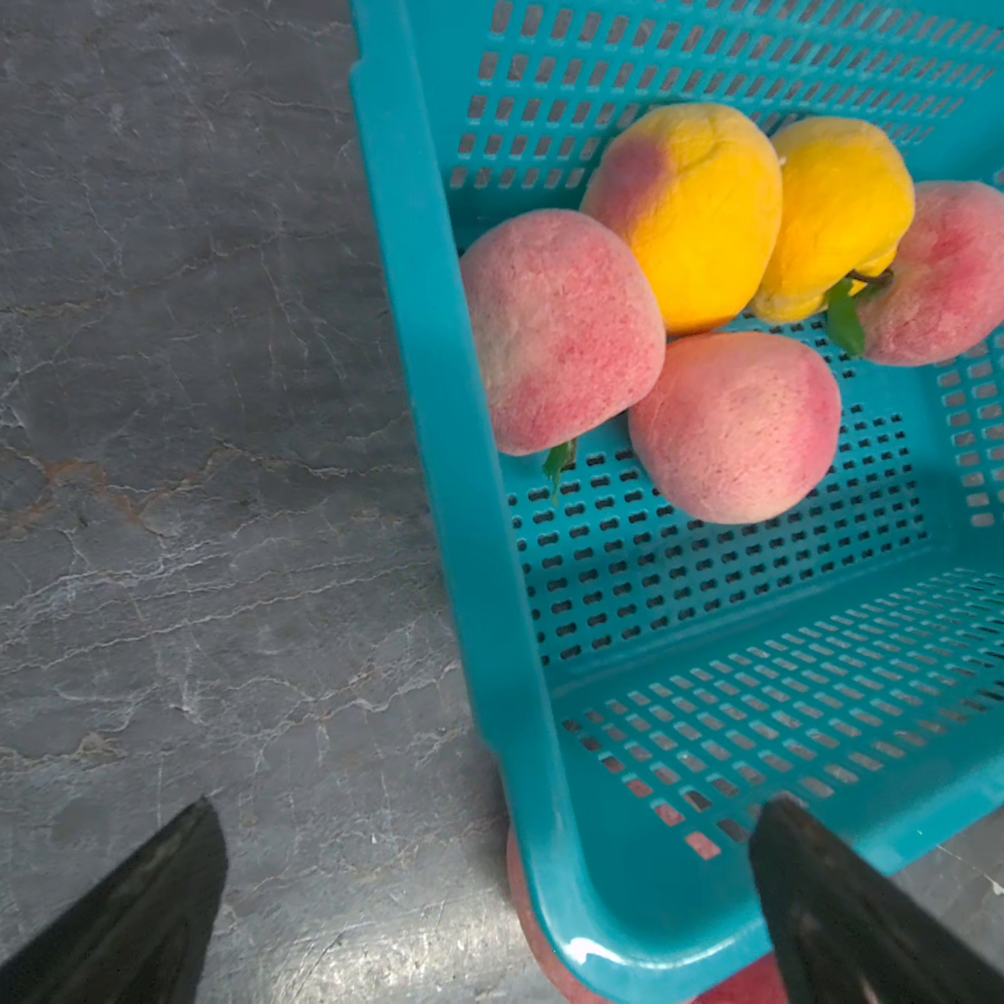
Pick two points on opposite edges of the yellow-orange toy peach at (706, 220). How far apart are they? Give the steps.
True span ≈ 7.2 cm
Endpoints: (637, 120), (755, 290)
Span in pixels = √((755 - 637)² + (290 - 120)²) = 207 px
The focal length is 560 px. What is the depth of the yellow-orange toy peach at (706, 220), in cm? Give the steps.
Distance = focal length × true span / span in pixels = 560 × 7.2 / 207 = 19.5 cm
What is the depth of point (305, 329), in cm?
21.4
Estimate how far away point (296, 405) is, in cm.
21.0
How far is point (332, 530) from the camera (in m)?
0.21
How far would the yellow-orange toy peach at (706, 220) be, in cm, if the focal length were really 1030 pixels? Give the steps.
Distance = focal length × true span / span in pixels = 1030 × 7.2 / 207 = 35.8 cm
